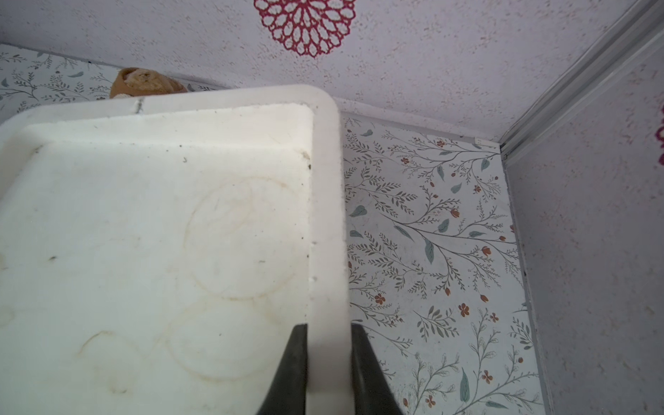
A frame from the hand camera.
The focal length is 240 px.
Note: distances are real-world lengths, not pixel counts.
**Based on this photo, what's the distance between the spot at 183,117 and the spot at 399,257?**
34.1 centimeters

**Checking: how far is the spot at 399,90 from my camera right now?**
47.8 centimeters

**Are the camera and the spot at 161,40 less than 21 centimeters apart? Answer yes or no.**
no

